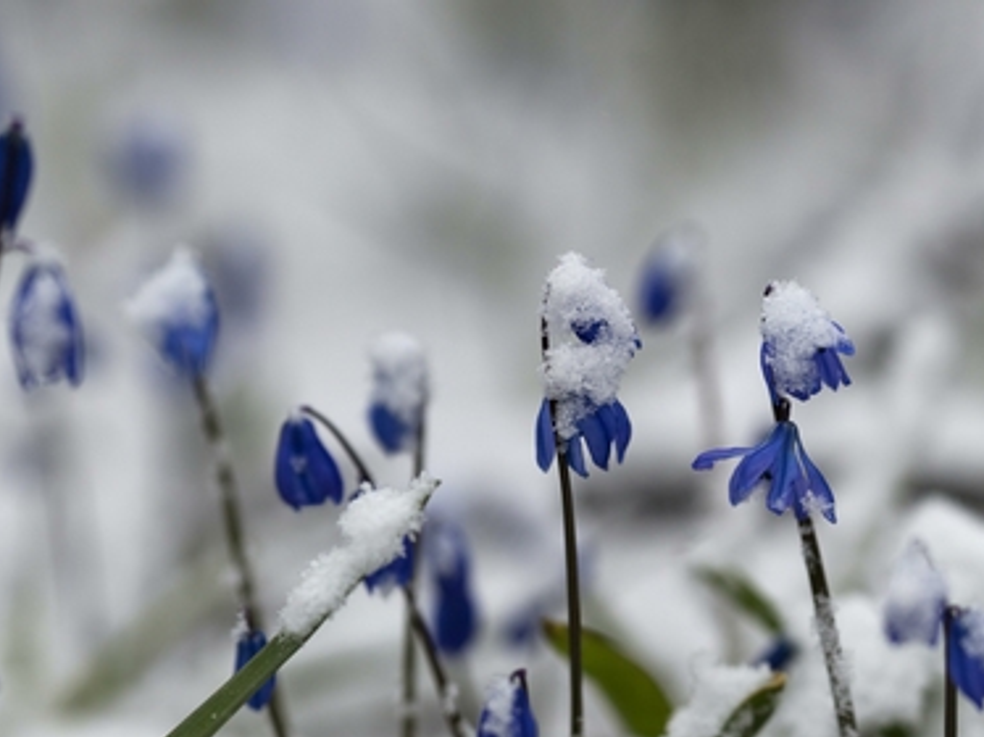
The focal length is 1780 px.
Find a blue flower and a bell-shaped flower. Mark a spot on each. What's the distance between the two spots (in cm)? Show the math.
Blue flower: at (777, 475), depth ≈ 20.6 cm
Bell-shaped flower: at (582, 367), depth ≈ 20.7 cm
Gap across the image ≈ 2.6 cm
Depth gap = 20.7 − 20.6 = 0.1 cm
Distance = √(gap across the image² + depth gap²) = √(2.6² + 0.1²) = 2.6 cm
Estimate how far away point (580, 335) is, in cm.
20.8
